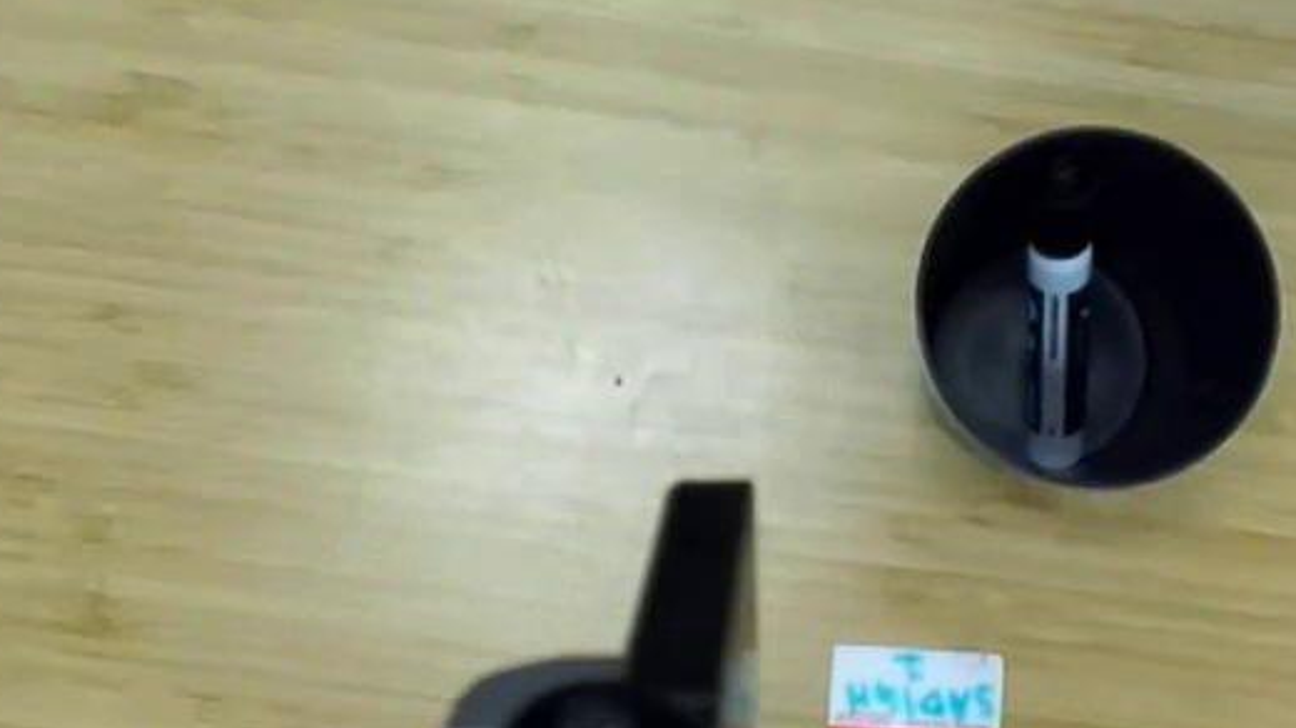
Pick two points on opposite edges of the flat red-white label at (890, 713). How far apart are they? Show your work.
Actual size: about 5.2 cm
Edge pixels: (829, 711), (1000, 719)
Apparent size = sqrt((1000 - 829)^2 + (719 - 711)^2) = 171 px
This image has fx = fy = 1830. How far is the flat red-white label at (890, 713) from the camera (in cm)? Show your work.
Depth = focal length * actual size / apparent size = 1830 * 5.2 / 171 = 55.6 cm
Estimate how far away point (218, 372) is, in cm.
54.7
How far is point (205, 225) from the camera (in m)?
0.552
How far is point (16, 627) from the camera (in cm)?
53.5
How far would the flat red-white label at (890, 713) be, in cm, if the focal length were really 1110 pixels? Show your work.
Depth = focal length * actual size / apparent size = 1110 * 5.2 / 171 = 33.8 cm
